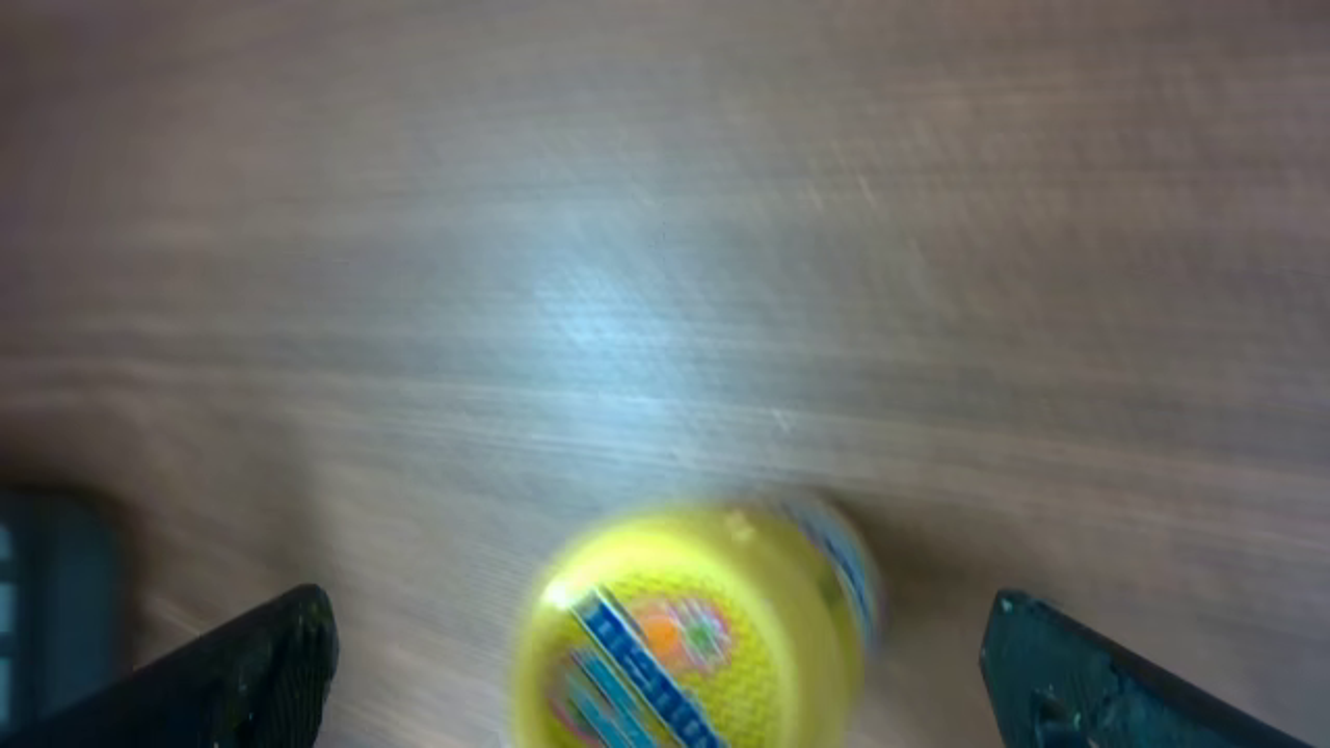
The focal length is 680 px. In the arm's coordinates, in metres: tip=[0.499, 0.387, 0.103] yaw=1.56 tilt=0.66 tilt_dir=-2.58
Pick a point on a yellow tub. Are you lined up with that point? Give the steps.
Yellow tub: at (699, 636)
Going straight down, the gripper lands at: (686, 603)
Gap right in the picture ≈ 0.002 m
Gap up in the picture ≈ -0.005 m
Picture right, in the arm's axes = (cos(yaw), sin(yaw)) = (cos(1.56), sin(1.56)) = (0.011, 1.000)
Picture up, in the arm's axes = (-sin(yaw), cos(yaw)) = (-1.000, 0.011)
Move = gap right · picture right + gap up · picture up = 0.002 · (0.011, 1.000) + (-0.005) · (-1.000, 0.011) = (0.005, 0.002) m
Goal = tip + move = (0.499, 0.387) + (0.005, 0.002) = (0.504, 0.389) m
Length of the move = √(0.005² + 0.002²) = 0.005 m
Lined up (within 0.02 m)? 0.005 < 0.02, so yes
